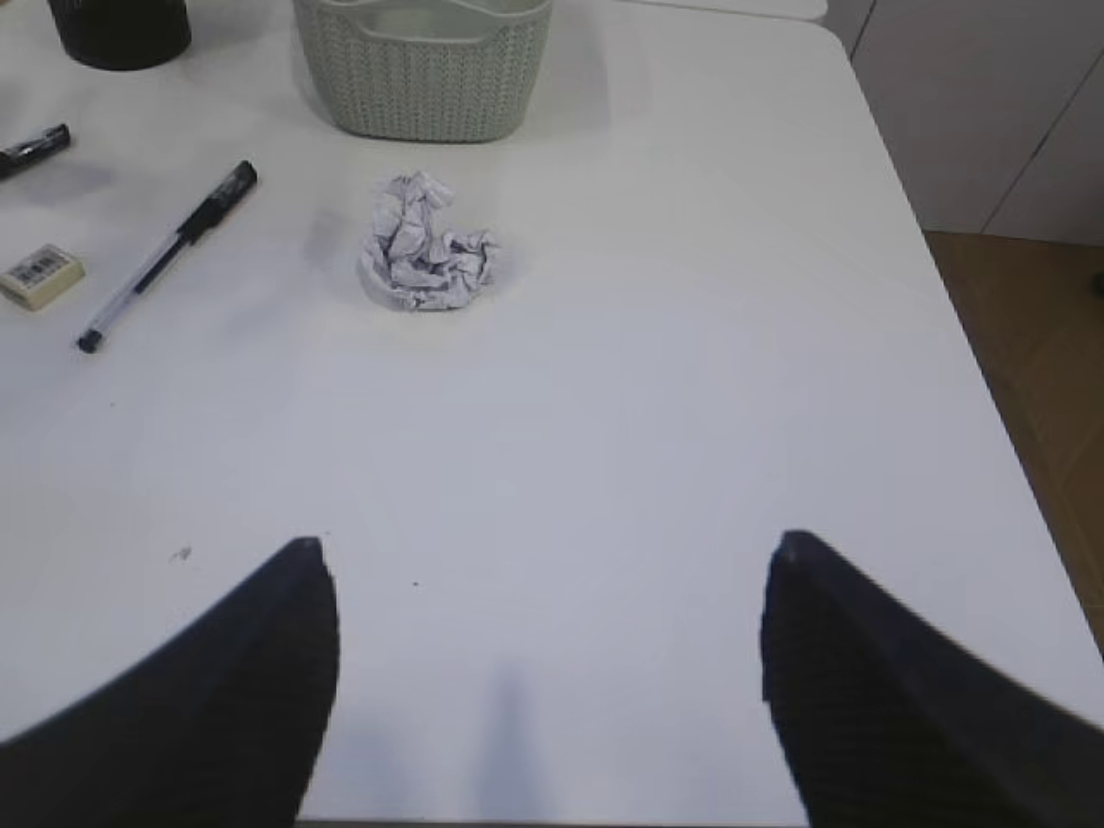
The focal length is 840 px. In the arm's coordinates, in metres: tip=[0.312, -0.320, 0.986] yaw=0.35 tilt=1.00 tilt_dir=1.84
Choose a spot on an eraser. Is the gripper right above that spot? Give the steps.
Eraser: pixel (47, 271)
Spot straight below the gripper: (463, 782)
Error right in the image ~ -0.211 m
Error up in the image ~ 0.232 m
Image right, in the arm's axes = (cos(yaw), sin(yaw)) = (cos(0.35), sin(0.35)) = (0.939, 0.343)
Image up, in the arm's axes = (-sin(yaw), cos(yaw)) = (-0.343, 0.939)
Move = error right * image right + error up * image up = -0.211 * (0.939, 0.343) + 0.232 * (-0.343, 0.939) = (-0.278, 0.145) m
New position = tip + move = (0.312, -0.320) + (-0.278, 0.145) = (0.034, -0.175) m
Distance to move = sqrt((-0.278)**2 + 0.145**2) = 0.314 m
Lined up (within 0.02 m)? 0.314 >= 0.02, so no
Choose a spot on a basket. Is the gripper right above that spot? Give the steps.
Basket: pixel (407, 69)
Spot straight below the gripper: (463, 782)
Error right in the image ~ -0.047 m
Error up in the image ~ 0.364 m
Image right, in the arm's axes = (cos(yaw), sin(yaw)) = (cos(0.35), sin(0.35)) = (0.939, 0.343)
Image up, in the arm's axes = (-sin(yaw), cos(yaw)) = (-0.343, 0.939)
Move = error right * image right + error up * image up = -0.047 * (0.939, 0.343) + 0.364 * (-0.343, 0.939) = (-0.169, 0.326) m
New position = tip + move = (0.312, -0.320) + (-0.169, 0.326) = (0.143, 0.006) m
Distance to move = sqrt((-0.169)**2 + 0.326**2) = 0.367 m
Lined up (within 0.02 m)? 0.367 >= 0.02, so no
